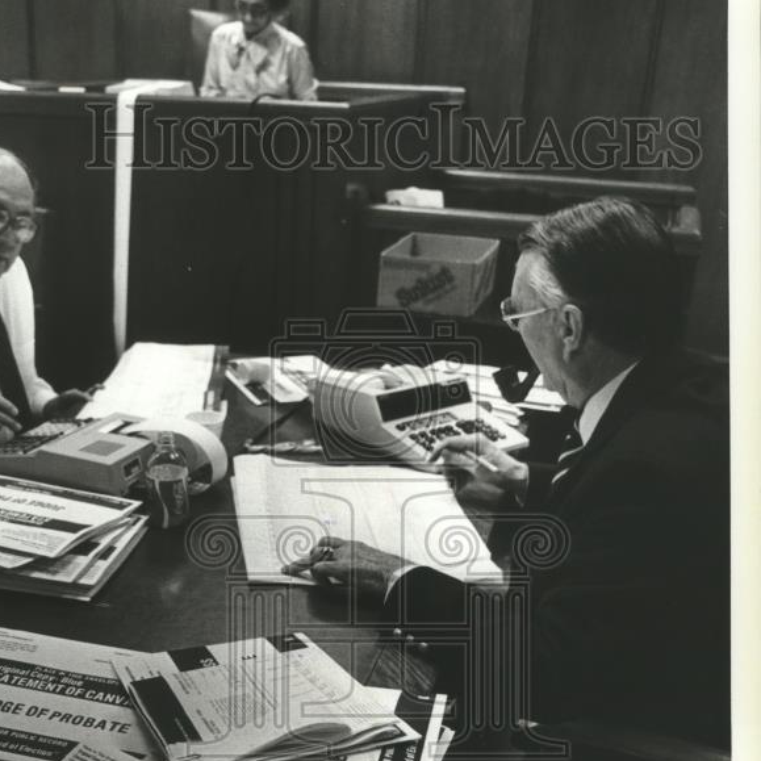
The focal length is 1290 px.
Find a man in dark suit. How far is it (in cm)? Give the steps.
Location: (601, 494)
Endpoints: (597, 715), (609, 199)
Apparent size = sqrt((609 - 597)^2 + (715 - 199)^2) = 516 px
True size ≈ 70.3 cm
Depth = focal length * true size / apparent size = 1290 * 70.3 / 516 = 175.8 cm
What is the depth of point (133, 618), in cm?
174.5
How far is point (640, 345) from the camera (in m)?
1.839
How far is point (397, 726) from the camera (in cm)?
155.7
